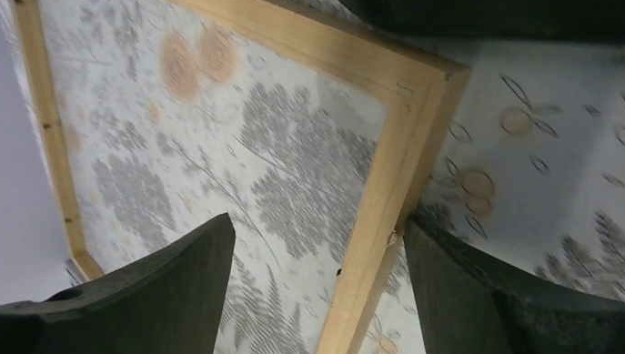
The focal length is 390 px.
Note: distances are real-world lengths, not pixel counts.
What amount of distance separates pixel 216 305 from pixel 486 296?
0.084m

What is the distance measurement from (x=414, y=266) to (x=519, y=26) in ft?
0.257

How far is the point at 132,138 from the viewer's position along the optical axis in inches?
12.00

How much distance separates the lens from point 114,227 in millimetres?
407

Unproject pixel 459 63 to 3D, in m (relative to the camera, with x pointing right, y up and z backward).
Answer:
(0.045, 0.035, -0.119)

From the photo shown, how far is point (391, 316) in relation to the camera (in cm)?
17.5

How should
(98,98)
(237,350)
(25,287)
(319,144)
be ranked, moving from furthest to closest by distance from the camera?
(25,287)
(98,98)
(237,350)
(319,144)

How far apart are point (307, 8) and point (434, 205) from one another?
0.087 metres

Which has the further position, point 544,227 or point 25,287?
point 25,287

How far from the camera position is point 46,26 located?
357 mm

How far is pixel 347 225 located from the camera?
0.576ft

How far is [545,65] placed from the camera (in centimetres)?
10.4

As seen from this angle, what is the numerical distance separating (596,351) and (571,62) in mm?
80

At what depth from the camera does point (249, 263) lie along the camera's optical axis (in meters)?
0.244

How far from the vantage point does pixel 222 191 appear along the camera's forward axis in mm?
239

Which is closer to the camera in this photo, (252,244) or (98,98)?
(252,244)

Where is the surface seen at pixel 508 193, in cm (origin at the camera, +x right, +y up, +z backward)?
(6.2, -0.5, -12.2)

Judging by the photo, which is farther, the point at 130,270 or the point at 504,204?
the point at 504,204

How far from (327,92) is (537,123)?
0.078m

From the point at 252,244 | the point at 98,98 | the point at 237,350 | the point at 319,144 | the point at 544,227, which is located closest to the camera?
the point at 544,227

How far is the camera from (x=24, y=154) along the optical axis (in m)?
0.560

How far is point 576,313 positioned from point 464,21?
0.075 metres

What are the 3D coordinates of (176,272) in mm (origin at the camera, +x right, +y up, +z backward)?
(-32, -22, -92)
